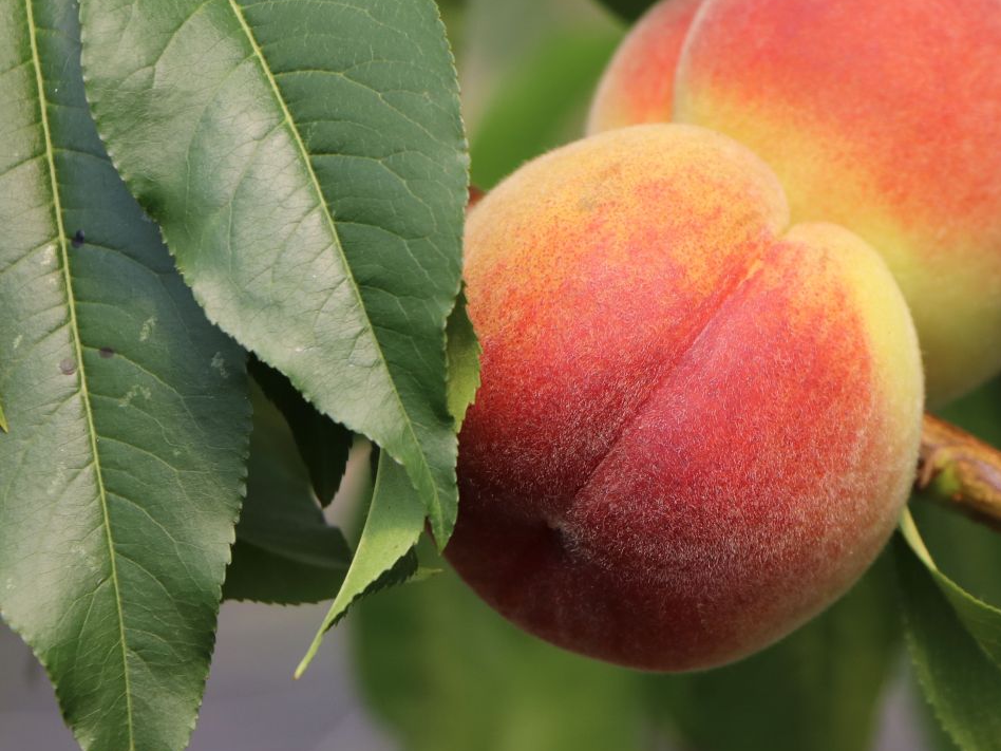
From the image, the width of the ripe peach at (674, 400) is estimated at 69 millimetres.
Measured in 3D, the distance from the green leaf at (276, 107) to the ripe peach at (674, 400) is 61 millimetres.
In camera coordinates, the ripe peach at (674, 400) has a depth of 291 millimetres.
